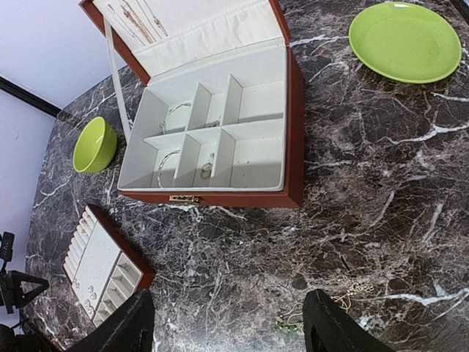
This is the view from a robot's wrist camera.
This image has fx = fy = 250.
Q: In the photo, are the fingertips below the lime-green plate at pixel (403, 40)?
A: yes
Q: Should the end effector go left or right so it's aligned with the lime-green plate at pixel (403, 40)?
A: right
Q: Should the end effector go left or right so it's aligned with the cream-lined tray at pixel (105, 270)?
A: left
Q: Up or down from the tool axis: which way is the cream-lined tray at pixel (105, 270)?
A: down
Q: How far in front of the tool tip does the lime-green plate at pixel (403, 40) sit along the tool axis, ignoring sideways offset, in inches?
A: about 8.9 inches
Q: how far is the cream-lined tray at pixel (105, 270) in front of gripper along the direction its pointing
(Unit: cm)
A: about 18.1 centimetres
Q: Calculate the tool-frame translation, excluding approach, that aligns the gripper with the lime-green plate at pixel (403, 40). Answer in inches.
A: right 8.8 inches, up 5.6 inches
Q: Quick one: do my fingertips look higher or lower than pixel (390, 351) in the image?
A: higher
